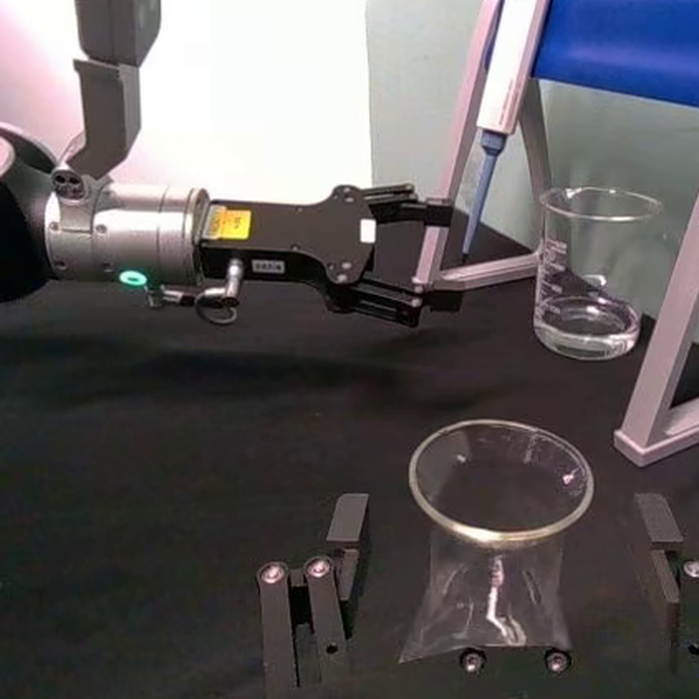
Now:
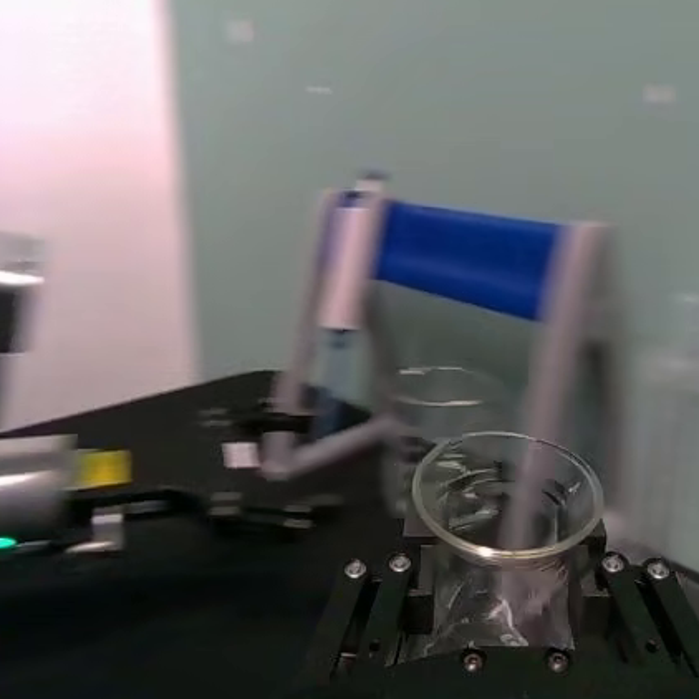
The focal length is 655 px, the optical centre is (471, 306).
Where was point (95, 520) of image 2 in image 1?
[228, 273]
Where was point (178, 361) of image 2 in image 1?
hidden
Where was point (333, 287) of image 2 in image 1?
[490, 84]
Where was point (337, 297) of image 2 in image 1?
[493, 95]
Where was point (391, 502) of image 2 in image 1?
[536, 330]
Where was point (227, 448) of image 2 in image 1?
[356, 225]
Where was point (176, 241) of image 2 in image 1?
[360, 72]
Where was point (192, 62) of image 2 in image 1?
out of view
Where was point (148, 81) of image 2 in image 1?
out of view
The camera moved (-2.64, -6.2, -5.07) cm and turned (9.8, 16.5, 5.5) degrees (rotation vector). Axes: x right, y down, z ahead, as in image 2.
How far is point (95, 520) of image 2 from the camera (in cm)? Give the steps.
In image 1: (228, 273)
Lens distortion: small
Without the rotation = (228, 273) rotated by (-9.8, -16.5, -5.5) degrees = (-21, 428)
Shift in x = -21 - 95 = -116 px
Pixels from centre = -21 - 471 = -492 px
Depth = (focal length * move right - pixels from centre * move ahead) / shift = (655 * (-2.64) - (-492) * (-5.07)) / (-116) = (-1729.2 - 2494.44) / (-116) = -4223.64 / (-116) = 36.4 cm
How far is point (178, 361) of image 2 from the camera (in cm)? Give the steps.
In image 1: hidden, so can't triangulate
Depth: about 109.8 cm
